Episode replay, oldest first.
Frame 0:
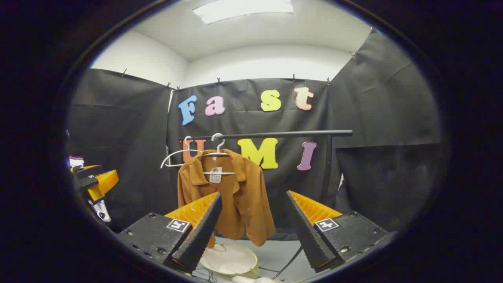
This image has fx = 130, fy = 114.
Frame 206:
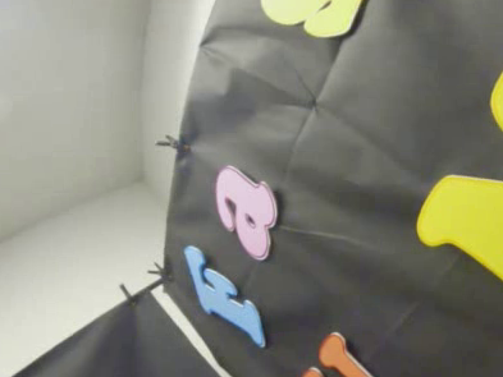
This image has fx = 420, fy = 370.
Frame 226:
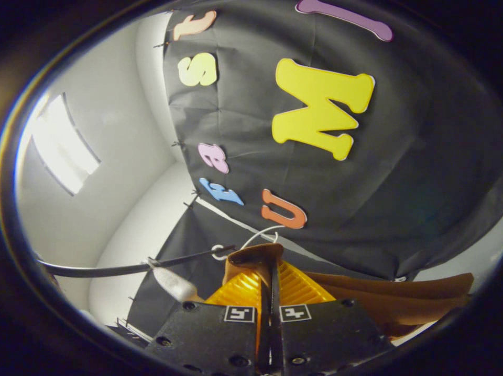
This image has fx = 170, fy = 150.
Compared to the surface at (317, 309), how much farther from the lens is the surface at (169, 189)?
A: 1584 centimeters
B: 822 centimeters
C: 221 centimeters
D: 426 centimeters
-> C
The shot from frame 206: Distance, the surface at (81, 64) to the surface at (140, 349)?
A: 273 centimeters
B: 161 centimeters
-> B
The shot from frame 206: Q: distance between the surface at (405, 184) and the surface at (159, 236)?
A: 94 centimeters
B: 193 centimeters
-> B
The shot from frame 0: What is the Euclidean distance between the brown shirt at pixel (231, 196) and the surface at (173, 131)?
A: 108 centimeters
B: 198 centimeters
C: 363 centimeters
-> A
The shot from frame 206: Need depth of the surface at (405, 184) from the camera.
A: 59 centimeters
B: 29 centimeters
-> A
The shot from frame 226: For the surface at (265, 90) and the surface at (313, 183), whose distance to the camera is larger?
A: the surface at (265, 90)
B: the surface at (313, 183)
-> B
